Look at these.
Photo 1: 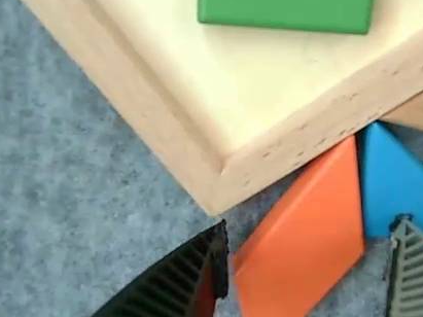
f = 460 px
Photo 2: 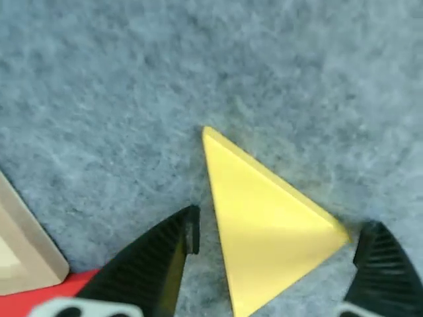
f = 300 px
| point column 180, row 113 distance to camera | 10.5 cm. |
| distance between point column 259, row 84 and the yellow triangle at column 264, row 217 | 4.7 cm. |
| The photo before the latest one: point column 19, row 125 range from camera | 11.4 cm. |
